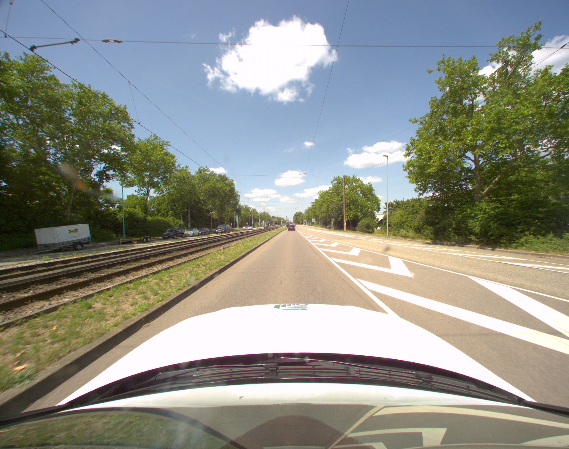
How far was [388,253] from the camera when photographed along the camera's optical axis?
11.2m

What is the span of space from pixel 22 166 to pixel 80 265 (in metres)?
16.3

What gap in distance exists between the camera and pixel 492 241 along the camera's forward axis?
14225 millimetres

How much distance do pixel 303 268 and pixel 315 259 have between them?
1906 millimetres

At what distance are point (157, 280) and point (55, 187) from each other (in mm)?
21749

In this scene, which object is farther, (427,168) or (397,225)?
(397,225)

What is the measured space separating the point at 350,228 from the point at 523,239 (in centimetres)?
4357

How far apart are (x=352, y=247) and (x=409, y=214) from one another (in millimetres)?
13754

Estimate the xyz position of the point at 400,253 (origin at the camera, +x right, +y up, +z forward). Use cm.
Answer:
(586, -157, 1110)

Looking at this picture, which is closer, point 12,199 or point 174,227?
point 12,199

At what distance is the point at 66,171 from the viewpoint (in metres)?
18.5

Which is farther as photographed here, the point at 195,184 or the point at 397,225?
the point at 195,184

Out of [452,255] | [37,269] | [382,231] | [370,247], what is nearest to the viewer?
[37,269]

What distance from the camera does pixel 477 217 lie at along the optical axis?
1463 cm

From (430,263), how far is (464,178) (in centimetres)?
1280

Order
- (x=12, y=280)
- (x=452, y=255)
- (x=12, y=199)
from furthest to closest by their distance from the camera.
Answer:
(x=12, y=199) > (x=452, y=255) > (x=12, y=280)

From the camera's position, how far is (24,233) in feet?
59.5

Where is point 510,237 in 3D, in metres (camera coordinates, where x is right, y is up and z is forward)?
(13.57, -0.88, 13.01)

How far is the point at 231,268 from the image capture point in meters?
7.64

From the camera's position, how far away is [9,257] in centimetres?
1357

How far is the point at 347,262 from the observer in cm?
857

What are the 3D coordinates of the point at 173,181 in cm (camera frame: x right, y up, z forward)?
(-2437, 870, 4500)

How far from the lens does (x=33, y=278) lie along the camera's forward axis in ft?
20.1
